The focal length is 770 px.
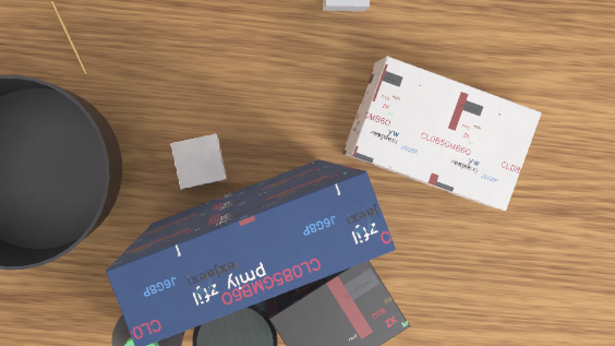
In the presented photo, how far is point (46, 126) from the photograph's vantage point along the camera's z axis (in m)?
0.74

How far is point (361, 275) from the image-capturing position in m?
0.62

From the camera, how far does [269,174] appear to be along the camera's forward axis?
0.77m

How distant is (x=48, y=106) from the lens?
2.432ft

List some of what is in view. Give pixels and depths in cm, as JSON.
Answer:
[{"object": "can", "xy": [237, 345], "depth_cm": 66.3}, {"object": "pot", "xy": [4, 195], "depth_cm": 74.1}, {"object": "box", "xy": [248, 249], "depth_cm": 48.9}]

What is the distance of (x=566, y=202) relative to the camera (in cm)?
79.9

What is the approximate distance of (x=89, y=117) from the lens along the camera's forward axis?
65.7cm

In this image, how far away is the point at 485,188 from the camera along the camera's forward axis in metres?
0.72

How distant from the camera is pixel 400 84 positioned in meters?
0.71
